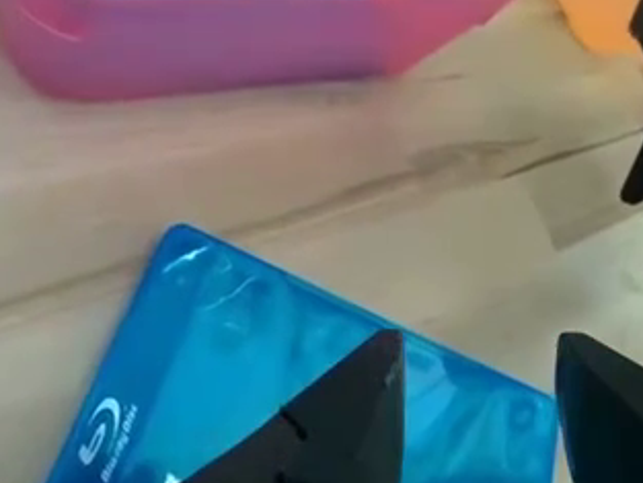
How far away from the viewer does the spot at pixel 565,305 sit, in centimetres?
about 31.6 cm
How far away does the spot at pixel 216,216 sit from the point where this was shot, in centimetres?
about 24.9 cm
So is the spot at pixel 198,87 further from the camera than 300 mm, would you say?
no
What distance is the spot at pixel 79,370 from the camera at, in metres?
about 0.215 m
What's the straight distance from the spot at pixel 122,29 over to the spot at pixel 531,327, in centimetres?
about 21.0 cm
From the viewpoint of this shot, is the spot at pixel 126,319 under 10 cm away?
no
